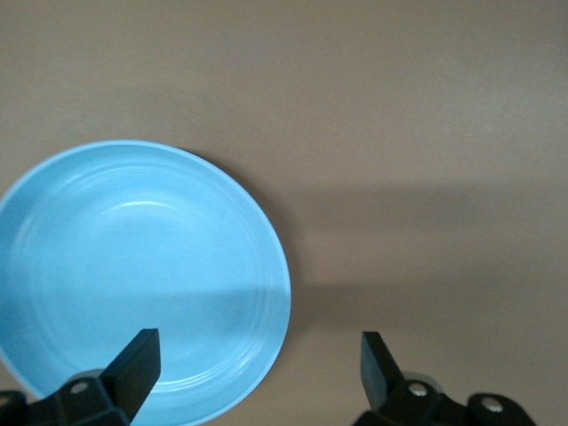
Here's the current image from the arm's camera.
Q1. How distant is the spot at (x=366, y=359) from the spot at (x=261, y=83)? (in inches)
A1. 6.8 inches

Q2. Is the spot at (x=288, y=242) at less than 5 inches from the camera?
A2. No

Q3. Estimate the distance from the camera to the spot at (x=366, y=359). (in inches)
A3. 5.4 inches

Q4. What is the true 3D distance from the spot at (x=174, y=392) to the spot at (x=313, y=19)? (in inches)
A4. 10.7 inches

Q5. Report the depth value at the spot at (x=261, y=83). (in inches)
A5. 8.8 inches

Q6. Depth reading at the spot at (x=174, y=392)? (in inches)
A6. 9.7 inches

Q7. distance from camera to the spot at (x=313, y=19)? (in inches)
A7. 8.5 inches

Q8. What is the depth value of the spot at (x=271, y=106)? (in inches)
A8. 8.9 inches

